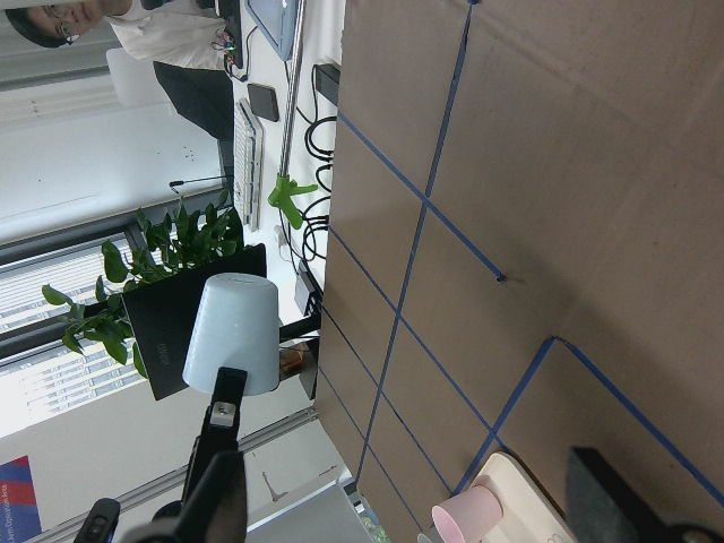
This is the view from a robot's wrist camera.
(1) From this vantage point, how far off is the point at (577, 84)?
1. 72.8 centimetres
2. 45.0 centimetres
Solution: 2
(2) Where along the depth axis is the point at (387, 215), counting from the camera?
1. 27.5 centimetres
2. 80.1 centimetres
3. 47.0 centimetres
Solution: 2
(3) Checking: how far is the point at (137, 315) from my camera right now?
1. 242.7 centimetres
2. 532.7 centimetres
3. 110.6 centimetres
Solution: 3
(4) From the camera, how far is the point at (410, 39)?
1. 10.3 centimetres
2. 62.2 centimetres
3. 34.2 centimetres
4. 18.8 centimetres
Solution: 2
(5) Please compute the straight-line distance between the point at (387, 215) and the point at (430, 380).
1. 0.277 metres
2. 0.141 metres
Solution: 1
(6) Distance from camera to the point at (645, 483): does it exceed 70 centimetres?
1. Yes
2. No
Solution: 2
